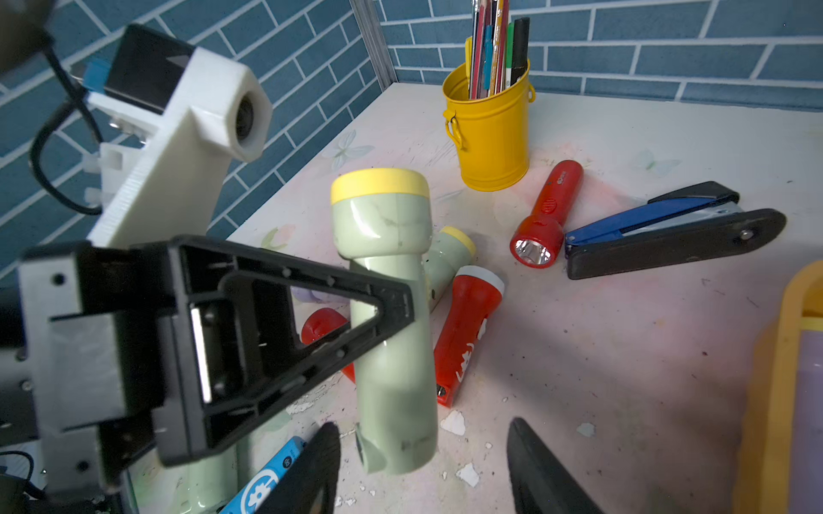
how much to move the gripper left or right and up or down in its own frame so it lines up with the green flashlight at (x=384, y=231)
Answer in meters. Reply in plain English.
The alignment correction needed for the green flashlight at (x=384, y=231) in gripper coordinates is 0.013 m to the left and 0.049 m up.
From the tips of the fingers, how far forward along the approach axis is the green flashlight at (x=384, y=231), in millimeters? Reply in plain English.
The forward distance from the fingertips along the approach axis to the green flashlight at (x=384, y=231) is 42 mm.
